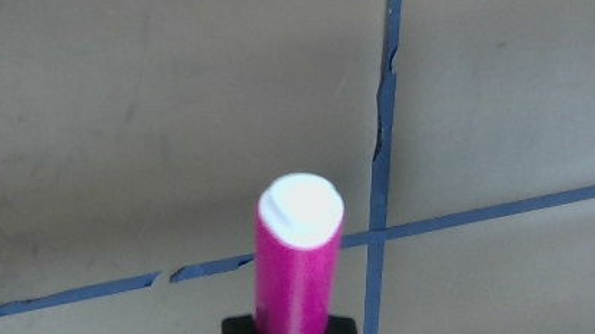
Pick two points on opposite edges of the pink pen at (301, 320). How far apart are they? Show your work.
Actual span: about 1.4 cm
Endpoints: (257, 316), (326, 323)
Apparent span = sqrt((326 - 257)^2 + (323 - 316)^2) = 69 px
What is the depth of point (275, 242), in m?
0.122
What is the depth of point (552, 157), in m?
0.374
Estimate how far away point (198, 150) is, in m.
0.326
